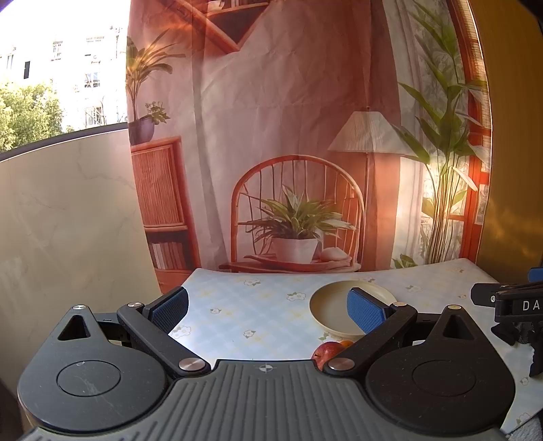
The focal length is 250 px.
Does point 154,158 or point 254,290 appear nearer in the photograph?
point 254,290

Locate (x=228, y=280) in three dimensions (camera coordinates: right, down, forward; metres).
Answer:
(-0.104, 0.140, 0.688)

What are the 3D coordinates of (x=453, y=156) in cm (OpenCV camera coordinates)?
(59.4, -23.2, 61.9)

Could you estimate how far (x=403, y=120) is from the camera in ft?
1.99

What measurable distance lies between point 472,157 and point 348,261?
0.57 meters

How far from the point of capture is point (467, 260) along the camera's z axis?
2.117 ft

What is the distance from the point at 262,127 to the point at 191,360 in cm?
68.1

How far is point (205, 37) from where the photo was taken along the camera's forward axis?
57.7 cm

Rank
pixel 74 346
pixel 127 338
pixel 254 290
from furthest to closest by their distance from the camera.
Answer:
pixel 254 290 → pixel 127 338 → pixel 74 346

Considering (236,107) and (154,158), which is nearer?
(236,107)

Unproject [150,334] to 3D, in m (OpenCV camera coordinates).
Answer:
(-0.039, 0.035, 0.074)

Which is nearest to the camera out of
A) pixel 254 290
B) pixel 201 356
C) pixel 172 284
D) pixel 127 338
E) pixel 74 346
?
pixel 74 346

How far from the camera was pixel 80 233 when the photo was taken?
2.616ft

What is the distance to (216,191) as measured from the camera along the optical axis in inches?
29.37

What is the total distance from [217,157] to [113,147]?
0.49m

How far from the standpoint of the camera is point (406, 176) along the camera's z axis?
0.67 metres

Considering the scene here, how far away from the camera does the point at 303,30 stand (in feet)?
1.79

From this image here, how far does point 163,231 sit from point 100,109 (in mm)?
4024

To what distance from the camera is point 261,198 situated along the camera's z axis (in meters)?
0.74

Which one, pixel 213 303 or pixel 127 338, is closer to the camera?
pixel 127 338

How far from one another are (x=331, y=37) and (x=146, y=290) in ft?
3.97

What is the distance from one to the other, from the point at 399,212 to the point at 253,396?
0.79m

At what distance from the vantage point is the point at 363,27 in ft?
1.70
